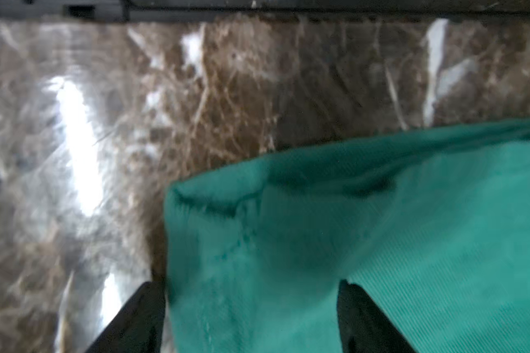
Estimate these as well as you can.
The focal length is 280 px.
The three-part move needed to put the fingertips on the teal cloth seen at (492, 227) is 0.093 metres to the right, 0.009 metres up and 0.021 metres forward.
